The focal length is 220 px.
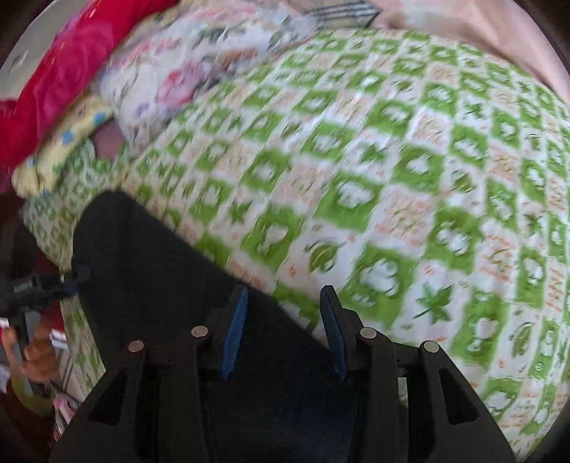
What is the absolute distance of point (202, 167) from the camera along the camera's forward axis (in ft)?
0.727

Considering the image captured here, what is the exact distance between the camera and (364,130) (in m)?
0.165

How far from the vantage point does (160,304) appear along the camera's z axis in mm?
129

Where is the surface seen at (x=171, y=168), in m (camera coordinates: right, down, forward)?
(-0.140, -0.084, 0.243)

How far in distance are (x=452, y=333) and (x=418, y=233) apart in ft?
0.223

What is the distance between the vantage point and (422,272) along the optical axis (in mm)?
112

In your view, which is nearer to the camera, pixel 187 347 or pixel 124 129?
pixel 187 347

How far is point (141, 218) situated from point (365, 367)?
20.9cm

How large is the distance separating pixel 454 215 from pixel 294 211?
118 millimetres

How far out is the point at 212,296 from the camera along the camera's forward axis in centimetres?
13.1

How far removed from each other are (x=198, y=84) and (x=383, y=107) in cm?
31.0

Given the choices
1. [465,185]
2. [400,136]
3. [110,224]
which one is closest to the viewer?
[465,185]

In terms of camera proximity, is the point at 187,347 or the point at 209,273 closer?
the point at 187,347

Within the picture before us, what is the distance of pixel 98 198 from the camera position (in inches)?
7.84

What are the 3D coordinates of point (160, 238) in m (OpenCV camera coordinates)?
(-0.101, 0.003, 0.161)

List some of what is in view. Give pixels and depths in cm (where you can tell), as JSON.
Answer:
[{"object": "pants", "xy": [150, 278], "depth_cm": 14.0}, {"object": "red blanket", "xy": [64, 78]}]

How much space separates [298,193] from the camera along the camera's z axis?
165 millimetres

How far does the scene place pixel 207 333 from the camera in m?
0.074
